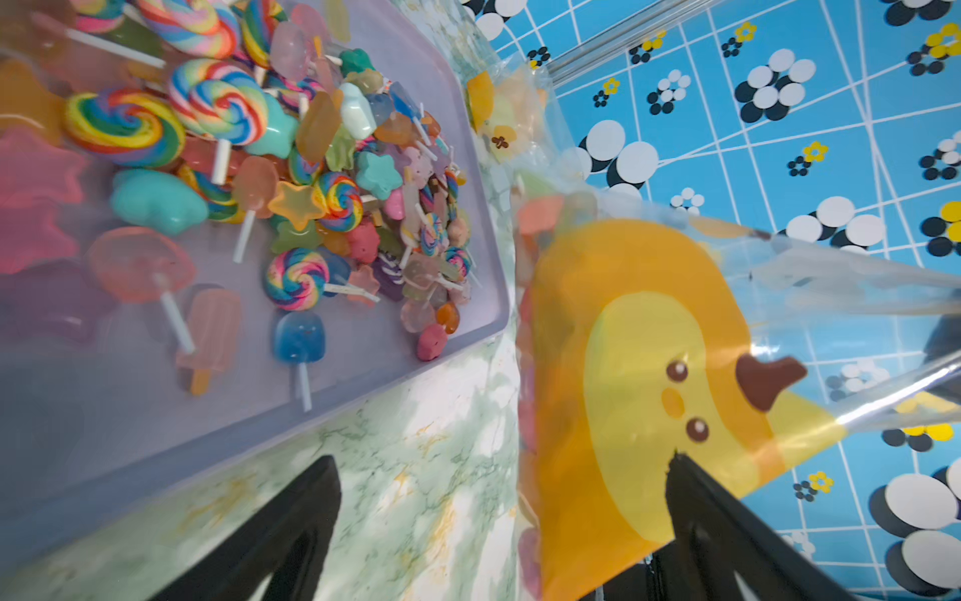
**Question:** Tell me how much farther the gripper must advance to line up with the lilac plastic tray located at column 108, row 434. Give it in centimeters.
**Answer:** 0.8 centimeters.

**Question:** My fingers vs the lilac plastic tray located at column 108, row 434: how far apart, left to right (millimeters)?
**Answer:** 115 millimeters left.

